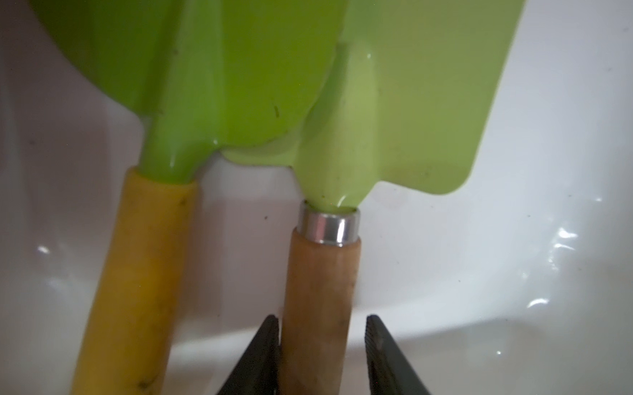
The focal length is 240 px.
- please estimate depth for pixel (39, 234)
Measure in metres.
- 0.076 metres.
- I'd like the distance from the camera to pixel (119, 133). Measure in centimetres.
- 6.8 centimetres.
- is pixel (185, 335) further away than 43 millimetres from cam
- Yes.
